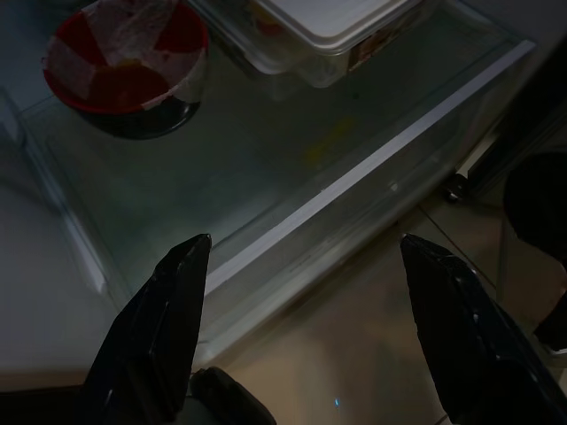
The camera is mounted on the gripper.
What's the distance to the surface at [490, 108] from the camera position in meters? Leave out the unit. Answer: 0.395
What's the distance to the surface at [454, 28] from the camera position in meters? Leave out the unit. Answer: 0.364
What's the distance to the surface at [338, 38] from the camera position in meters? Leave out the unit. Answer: 0.212
